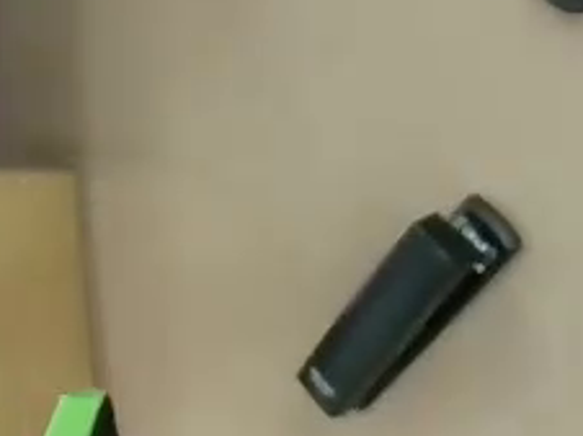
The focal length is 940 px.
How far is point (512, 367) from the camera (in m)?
0.415
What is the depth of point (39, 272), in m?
0.519
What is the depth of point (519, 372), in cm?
41.3
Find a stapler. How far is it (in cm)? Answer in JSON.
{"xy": [408, 305], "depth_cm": 38.7}
